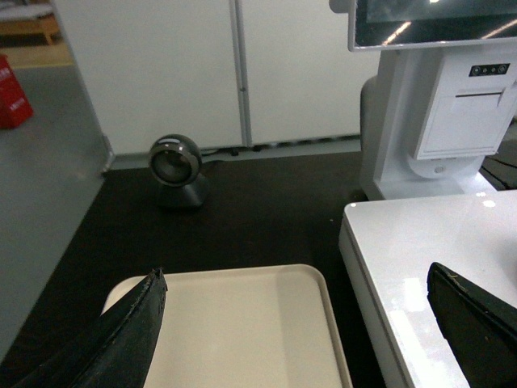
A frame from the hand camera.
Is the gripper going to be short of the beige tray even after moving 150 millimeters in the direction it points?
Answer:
yes
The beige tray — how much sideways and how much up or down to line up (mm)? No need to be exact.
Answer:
left 30 millimeters, down 278 millimeters
